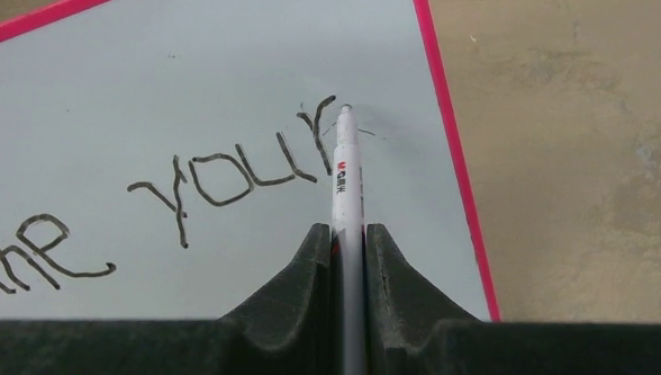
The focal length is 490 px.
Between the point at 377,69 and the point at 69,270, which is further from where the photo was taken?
the point at 69,270

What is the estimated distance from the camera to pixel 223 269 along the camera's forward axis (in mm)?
240

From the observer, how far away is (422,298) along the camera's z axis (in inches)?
3.42

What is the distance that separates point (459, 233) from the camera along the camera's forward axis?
24.5 centimetres

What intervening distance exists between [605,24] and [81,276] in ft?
1.447

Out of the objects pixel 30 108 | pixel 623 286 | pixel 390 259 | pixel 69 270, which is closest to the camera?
pixel 390 259

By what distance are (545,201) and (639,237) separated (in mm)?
72

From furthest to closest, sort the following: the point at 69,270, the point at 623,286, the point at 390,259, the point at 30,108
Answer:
the point at 623,286 > the point at 69,270 > the point at 30,108 > the point at 390,259

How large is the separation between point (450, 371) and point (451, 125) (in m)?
0.194

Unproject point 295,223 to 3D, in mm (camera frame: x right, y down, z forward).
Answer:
(-16, 17, 232)

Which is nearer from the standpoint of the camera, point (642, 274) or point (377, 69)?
point (377, 69)

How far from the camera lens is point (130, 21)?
0.594 feet

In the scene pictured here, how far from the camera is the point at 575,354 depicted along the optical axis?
0.104 feet

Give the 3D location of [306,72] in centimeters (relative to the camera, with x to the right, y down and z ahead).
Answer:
(-0.9, -4.6, 19.7)

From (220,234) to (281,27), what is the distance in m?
0.099

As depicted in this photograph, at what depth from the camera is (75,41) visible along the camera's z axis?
182 millimetres

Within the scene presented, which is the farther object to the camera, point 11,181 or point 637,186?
point 637,186

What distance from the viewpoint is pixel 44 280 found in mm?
231

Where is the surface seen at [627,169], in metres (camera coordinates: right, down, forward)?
(0.235, -0.014, 0.371)

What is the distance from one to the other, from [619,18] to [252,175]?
37.7 centimetres

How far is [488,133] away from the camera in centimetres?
40.2

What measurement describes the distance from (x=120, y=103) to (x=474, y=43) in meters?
0.331

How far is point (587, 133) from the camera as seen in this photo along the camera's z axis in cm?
38.7
